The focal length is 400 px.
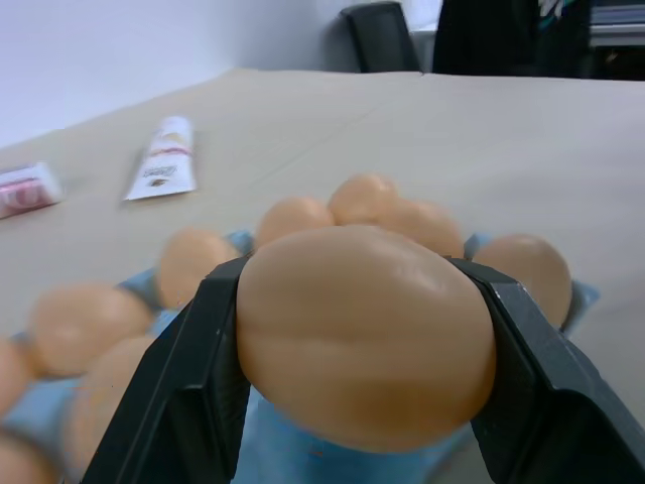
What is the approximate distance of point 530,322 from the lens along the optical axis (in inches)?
2.62

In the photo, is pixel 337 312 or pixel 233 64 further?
pixel 233 64

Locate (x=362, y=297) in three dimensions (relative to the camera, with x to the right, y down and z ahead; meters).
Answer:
(0.007, 0.009, 0.067)

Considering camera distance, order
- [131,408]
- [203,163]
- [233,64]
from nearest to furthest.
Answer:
1. [131,408]
2. [203,163]
3. [233,64]

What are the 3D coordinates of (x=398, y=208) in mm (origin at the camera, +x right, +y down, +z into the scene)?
(36, -17, 188)

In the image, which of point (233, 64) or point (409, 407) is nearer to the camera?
point (409, 407)

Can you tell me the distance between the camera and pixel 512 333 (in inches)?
2.57

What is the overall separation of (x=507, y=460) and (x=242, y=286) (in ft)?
0.177

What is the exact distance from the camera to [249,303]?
2.86 inches

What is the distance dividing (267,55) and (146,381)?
90.7 centimetres

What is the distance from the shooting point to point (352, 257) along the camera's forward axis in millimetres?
71

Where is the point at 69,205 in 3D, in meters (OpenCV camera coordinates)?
(-0.237, -0.036, 0.368)

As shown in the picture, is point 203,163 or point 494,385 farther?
point 203,163

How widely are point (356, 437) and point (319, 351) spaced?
1.5 centimetres

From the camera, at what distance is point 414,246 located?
77mm

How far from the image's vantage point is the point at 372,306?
0.067 metres

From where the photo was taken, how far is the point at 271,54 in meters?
0.862

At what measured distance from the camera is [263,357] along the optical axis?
70mm

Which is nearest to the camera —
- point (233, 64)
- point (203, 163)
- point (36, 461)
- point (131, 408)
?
point (131, 408)

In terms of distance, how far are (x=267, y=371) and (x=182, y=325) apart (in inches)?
0.66

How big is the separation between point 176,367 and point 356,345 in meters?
0.029

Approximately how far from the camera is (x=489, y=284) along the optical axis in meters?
0.075

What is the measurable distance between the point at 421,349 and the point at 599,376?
0.088 feet
